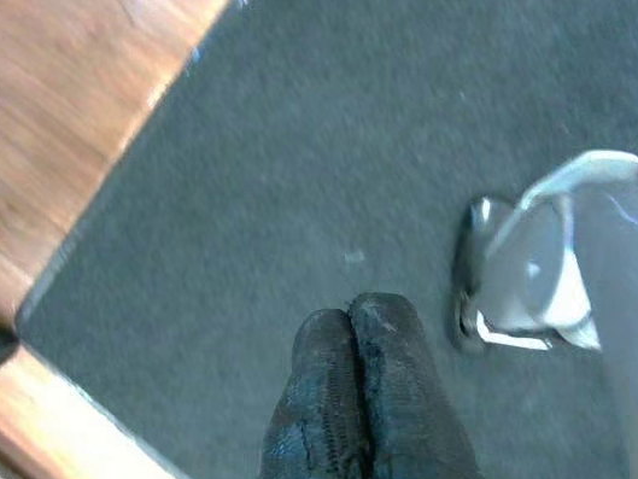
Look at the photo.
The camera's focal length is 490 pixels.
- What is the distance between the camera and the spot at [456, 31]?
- 55.5 cm or so.
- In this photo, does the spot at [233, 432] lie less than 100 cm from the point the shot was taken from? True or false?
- True
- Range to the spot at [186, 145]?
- 61.7 cm, roughly.
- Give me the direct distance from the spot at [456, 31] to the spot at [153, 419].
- That's roughly 61.9 cm.
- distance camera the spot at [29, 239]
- 66.6 cm from the camera.
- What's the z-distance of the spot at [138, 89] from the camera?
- It's roughly 61.9 cm from the lens.
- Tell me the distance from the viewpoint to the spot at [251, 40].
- Estimated at 58.7 cm.
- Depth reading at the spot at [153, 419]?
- The camera is 66.5 cm from the spot at [153, 419].
